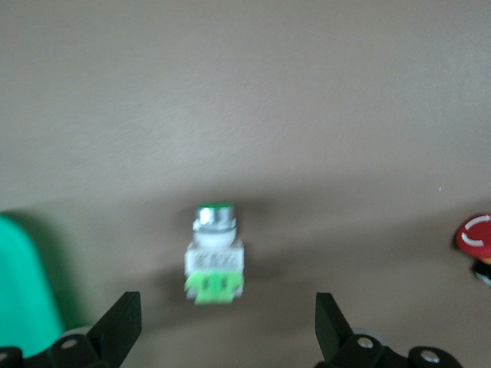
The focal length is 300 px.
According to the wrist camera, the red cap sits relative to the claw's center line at 0.023 m up.
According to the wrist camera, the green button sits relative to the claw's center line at 0.014 m up.
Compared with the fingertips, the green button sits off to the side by 0.010 m to the left.
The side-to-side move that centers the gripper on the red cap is 0.174 m to the right.
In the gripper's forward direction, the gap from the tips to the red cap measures 0.050 m.
